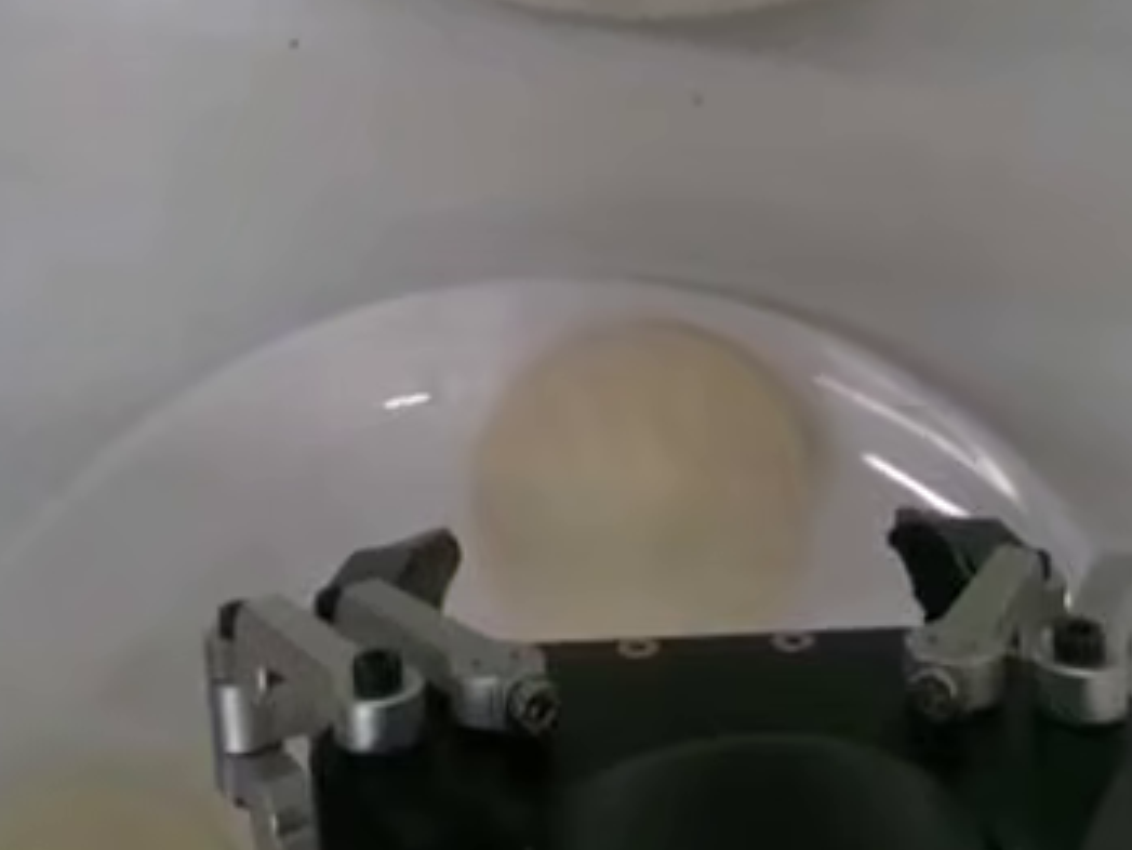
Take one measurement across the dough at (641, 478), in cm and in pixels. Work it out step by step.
Actual size ≈ 8.3 cm
Edges: (478, 478), (815, 478)
Size in the image = 815 − 478 = 337 px
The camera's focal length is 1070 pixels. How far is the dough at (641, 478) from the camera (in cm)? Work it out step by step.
Distance = focal length × actual size ÷ size in the image = 1070 × 8.3 ÷ 337 = 26.4 cm
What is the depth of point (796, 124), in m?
0.297
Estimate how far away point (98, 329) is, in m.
0.268
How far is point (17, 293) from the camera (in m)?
0.267
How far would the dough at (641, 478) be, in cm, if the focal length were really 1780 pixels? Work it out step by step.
Distance = focal length × actual size ÷ size in the image = 1780 × 8.3 ÷ 337 = 43.8 cm
